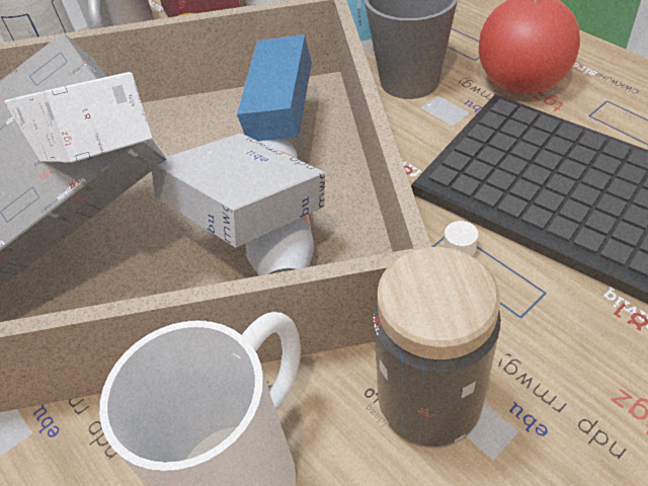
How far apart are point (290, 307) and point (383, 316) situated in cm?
8.8

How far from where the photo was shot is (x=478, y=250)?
0.443 metres

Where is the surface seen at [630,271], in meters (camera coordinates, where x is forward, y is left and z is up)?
(0.403, -0.199, -0.019)

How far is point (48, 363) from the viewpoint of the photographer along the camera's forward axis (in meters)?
0.366

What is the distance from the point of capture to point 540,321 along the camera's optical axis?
40.1cm

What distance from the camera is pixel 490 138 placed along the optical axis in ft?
1.628

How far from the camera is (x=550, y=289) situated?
1.367 feet

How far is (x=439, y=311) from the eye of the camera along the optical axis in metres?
0.283

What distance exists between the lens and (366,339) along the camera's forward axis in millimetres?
400

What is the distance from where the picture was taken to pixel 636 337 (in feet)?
1.271

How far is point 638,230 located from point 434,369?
8.70 inches

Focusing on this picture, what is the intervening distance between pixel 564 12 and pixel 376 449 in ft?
1.219

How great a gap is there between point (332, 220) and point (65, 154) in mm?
197

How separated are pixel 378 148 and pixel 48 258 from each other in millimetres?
254

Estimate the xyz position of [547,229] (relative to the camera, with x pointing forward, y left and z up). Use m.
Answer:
(0.432, -0.155, 0.009)

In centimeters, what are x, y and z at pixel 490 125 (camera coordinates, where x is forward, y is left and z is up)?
(50.2, -13.4, 9.5)

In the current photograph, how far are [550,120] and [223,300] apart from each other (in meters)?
0.309

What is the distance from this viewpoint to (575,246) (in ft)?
1.378
